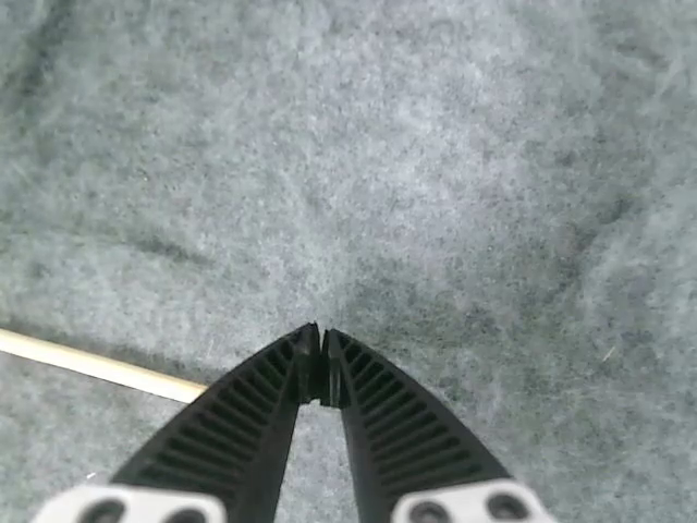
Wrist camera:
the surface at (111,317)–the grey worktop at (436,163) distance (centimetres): 10.3
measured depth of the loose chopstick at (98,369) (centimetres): 14.1
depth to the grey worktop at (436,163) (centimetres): 14.2
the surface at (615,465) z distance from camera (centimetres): 14.1
